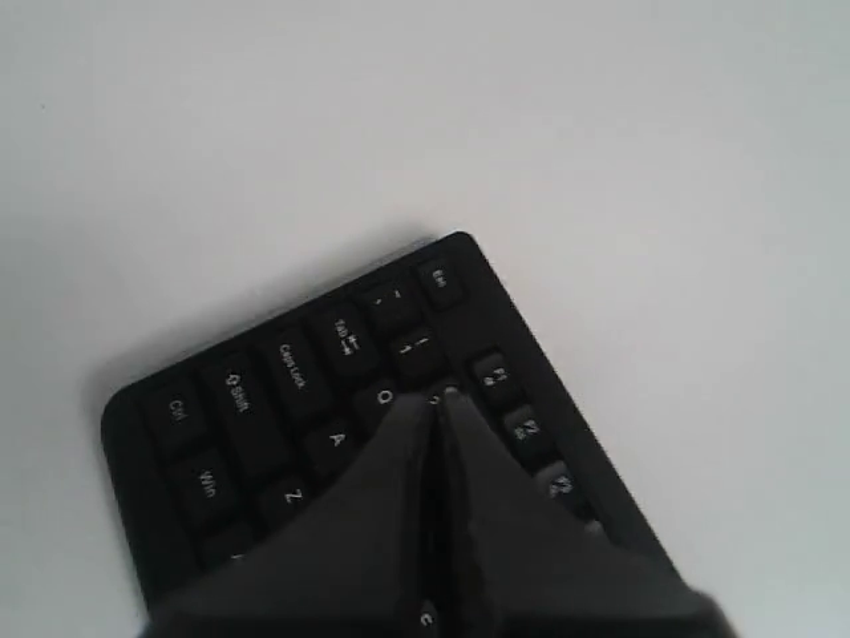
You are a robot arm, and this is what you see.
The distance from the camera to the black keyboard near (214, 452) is 8.0 in.
